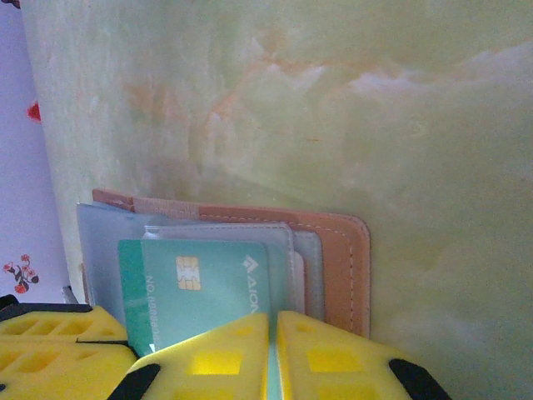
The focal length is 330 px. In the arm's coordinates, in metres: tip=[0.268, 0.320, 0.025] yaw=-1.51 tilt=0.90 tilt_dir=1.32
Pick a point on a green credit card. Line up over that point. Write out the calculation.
Green credit card: at (200, 292)
Spot straight below the gripper: (303, 313)
Gap right in the picture ≈ -0.024 m
Gap up in the picture ≈ 0.006 m
Picture right, in the arm's axes = (cos(yaw), sin(yaw)) = (cos(-1.51), sin(-1.51)) = (0.061, -0.998)
Picture up, in the arm's axes = (-sin(yaw), cos(yaw)) = (0.998, 0.061)
Move = gap right × picture right + gap up × picture up = -0.024 × (0.061, -0.998) + 0.006 × (0.998, 0.061) = (0.005, 0.024) m
New position = tip + move = (0.268, 0.320) + (0.005, 0.024) = (0.273, 0.344) m
Length of the move = √(0.005² + 0.024²) = 0.025 m
Lined up already (within 0.02 m)? 0.025 ≥ 0.02, so no
